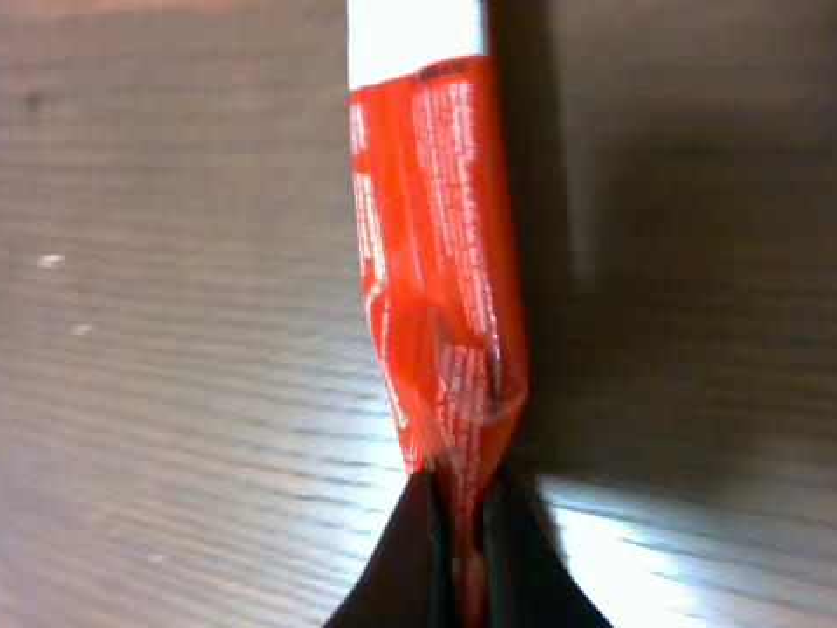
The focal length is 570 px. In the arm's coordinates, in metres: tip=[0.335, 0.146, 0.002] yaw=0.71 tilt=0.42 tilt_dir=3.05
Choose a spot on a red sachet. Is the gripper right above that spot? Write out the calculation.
Red sachet: at (429, 262)
Going straight down, the gripper lands at: (470, 486)
Offset right in the image ≈ -0.003 m
Offset up in the image ≈ 0.043 m
Image right, in the arm's axes = (cos(yaw), sin(yaw)) = (cos(0.71), sin(0.71)) = (0.758, 0.652)
Image up, in the arm's axes = (-sin(yaw), cos(yaw)) = (-0.652, 0.758)
Move = offset right * image right + offset up * image up = -0.003 * (0.758, 0.652) + 0.043 * (-0.652, 0.758) = (-0.030, 0.031) m
Target = tip + move = (0.335, 0.146) + (-0.030, 0.031) = (0.305, 0.177) m
Length of the move = sqrt((-0.030)^2 + 0.031^2) = 0.043 m
Lined up (within 0.02 m)? 0.043 >= 0.02, so no
